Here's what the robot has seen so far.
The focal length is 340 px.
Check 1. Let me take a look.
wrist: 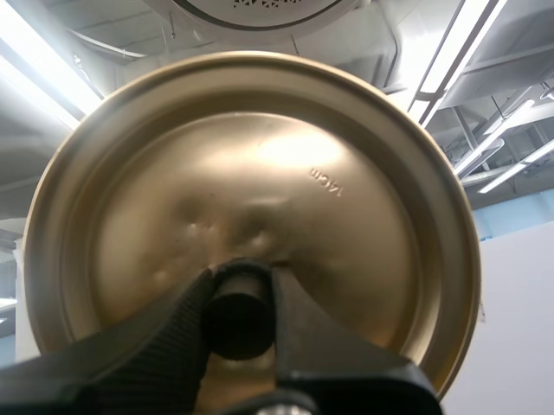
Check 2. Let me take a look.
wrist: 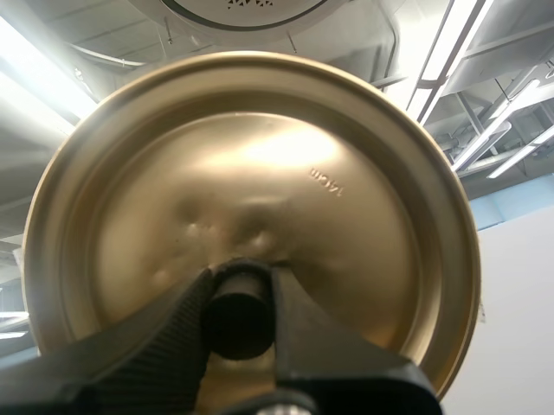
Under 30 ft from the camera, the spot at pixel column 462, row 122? yes
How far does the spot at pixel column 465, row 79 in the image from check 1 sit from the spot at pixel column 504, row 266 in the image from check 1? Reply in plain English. Straight line: 7.2 ft.
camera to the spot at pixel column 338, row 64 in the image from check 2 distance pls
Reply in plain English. Maybe 6.2 ft.
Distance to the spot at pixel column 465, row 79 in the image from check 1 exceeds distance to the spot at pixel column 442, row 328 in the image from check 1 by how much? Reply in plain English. 6.9 ft behind.
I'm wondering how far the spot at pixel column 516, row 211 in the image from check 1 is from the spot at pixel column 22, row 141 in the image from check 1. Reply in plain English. roughly 21.0 ft
